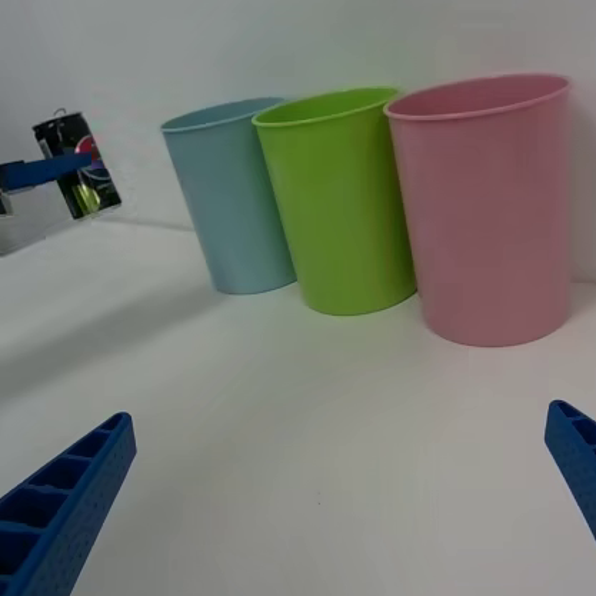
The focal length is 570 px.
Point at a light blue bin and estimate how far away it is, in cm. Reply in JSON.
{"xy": [237, 197], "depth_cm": 65.1}
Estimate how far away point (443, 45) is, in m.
0.542
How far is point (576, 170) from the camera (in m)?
0.528
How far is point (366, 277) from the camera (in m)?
0.594
